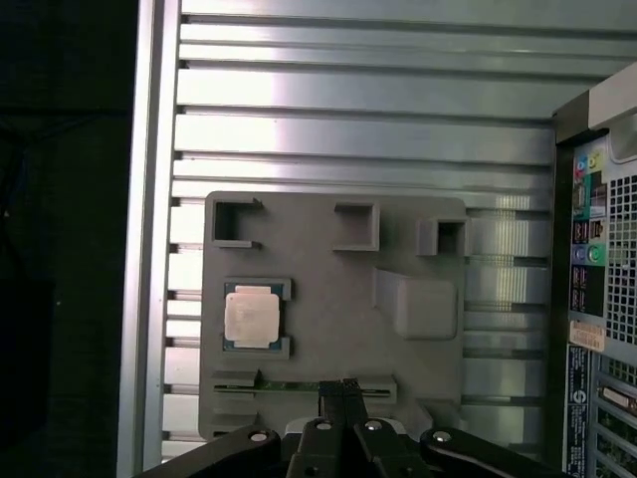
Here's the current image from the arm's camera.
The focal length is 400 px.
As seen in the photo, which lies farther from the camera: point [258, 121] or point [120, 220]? Point [120, 220]
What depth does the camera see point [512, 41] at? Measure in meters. 0.339 meters
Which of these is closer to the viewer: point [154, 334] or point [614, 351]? Point [614, 351]
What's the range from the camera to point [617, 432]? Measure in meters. 0.288 meters
